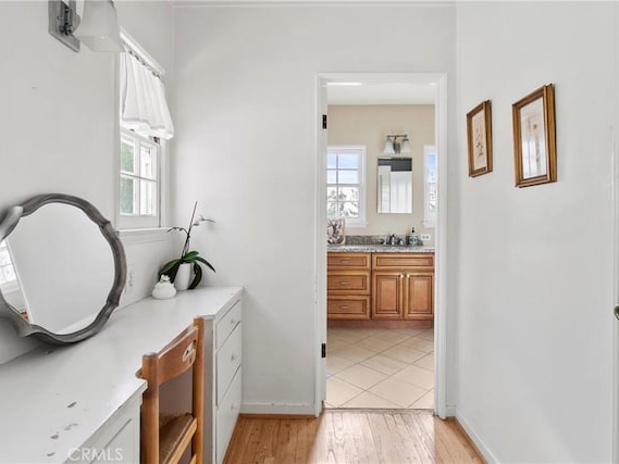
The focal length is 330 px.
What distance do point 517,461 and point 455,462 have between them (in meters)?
0.36

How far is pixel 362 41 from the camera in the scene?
84.0 inches

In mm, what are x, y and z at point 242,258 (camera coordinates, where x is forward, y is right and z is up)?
(2148, -438, -170)

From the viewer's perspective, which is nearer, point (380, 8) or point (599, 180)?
point (599, 180)

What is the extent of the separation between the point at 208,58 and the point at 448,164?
5.57ft

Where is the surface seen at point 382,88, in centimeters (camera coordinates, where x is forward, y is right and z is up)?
(361, 80, 157)

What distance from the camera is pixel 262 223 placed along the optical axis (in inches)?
84.5

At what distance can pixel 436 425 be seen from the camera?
2.02 m

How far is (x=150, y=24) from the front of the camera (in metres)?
1.87

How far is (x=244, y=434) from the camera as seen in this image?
6.37 ft

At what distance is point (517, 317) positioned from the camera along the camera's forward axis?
4.78 ft

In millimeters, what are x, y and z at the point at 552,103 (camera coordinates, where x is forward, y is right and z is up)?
(1224, 897, 474)

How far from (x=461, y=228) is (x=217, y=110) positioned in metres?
1.73

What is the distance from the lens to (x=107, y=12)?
1152 mm

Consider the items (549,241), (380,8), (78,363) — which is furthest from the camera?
(380,8)

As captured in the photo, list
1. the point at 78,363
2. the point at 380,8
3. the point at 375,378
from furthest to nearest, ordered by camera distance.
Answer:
the point at 375,378
the point at 380,8
the point at 78,363

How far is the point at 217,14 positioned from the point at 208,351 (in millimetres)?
2051

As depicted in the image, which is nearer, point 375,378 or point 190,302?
point 190,302

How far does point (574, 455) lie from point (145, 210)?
2.23 meters

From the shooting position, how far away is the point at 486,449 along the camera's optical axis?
170 cm

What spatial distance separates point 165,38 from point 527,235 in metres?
2.27

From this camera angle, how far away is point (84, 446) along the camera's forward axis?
64 centimetres

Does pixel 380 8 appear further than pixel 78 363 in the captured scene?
Yes
